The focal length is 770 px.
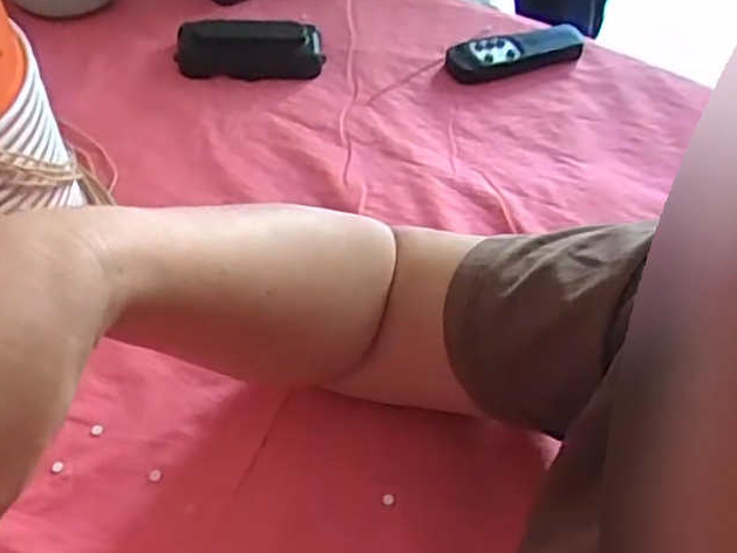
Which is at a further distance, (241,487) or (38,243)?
(241,487)

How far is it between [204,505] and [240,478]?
0.81 inches

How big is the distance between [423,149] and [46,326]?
1.239 ft

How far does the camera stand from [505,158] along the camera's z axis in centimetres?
54.6

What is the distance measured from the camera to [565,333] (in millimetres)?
311

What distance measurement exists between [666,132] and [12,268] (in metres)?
0.515

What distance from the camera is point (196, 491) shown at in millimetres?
369

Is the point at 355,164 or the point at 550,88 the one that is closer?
the point at 355,164

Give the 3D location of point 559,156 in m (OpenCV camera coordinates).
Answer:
(0.138, -0.086, 0.558)

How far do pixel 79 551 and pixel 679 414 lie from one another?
26.3cm

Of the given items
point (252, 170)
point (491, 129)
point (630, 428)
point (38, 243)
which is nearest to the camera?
point (38, 243)

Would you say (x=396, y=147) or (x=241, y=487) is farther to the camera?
(x=396, y=147)

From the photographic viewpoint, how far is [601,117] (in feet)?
1.957

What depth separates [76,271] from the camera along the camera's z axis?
0.213 metres

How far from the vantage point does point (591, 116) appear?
0.596 metres

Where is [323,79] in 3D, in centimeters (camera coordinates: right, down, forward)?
(-3.4, -15.2, 59.6)

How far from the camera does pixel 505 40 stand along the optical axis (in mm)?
626

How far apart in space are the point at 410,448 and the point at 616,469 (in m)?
0.128

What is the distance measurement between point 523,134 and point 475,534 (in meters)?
0.314

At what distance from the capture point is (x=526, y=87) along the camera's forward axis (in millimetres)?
608

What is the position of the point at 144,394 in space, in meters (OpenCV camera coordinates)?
(-0.116, 0.061, 0.402)

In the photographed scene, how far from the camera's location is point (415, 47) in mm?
631

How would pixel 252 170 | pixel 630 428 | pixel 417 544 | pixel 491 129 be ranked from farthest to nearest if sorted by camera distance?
pixel 491 129
pixel 252 170
pixel 417 544
pixel 630 428
